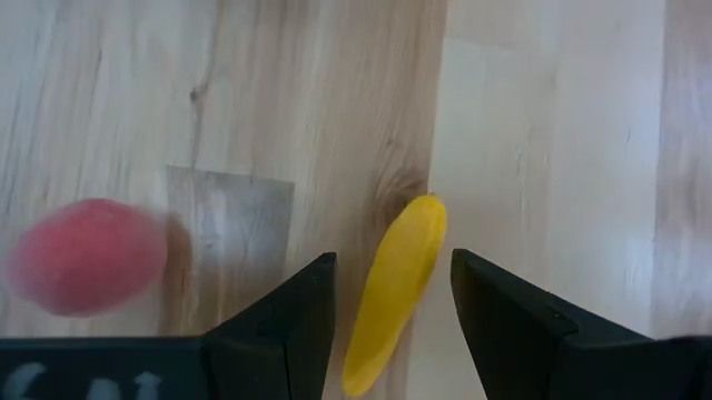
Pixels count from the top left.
Query: After a vertical flip (top swapped with bottom), which half of the image would the small round pink toy fruit at (87, 257) be in, left or right?
Result: Left.
Query: If a laser pointer held at the small round pink toy fruit at (87, 257) put its dot on the little yellow toy fruit at (408, 248), in which direction across the image was it shining, left or right?
Result: Right.
